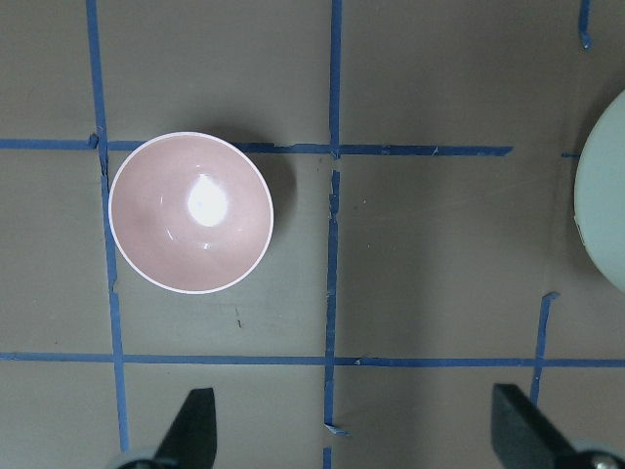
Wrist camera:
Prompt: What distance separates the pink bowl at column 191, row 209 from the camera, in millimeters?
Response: It's 475mm away.

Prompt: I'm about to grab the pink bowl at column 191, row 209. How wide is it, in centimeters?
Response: Close to 15.0cm.

